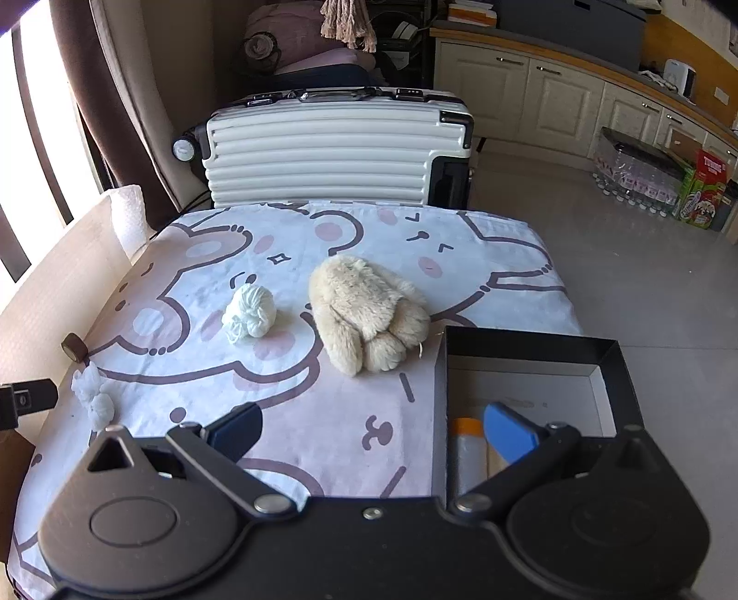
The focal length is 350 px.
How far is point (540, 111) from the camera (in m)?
1.097
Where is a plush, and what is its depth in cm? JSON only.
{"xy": [370, 315], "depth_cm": 34.4}
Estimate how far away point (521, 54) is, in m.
0.929
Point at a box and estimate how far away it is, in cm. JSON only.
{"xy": [572, 380], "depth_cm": 35.4}
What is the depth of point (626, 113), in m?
0.987
